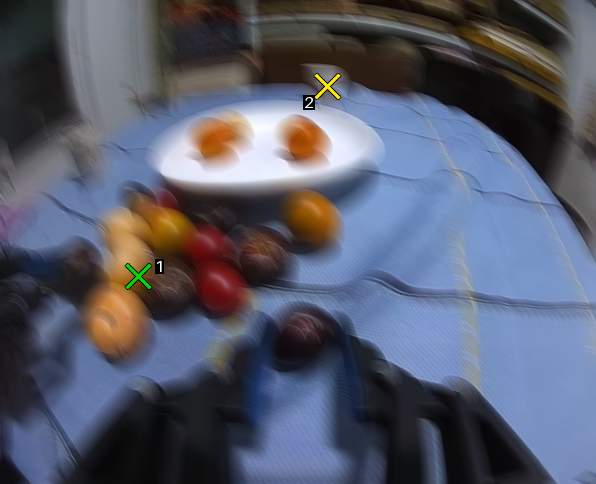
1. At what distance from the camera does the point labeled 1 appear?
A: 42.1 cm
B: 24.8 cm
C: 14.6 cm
C
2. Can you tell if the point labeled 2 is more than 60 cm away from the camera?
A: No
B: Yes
A
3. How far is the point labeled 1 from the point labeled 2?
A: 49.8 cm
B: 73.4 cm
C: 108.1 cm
A
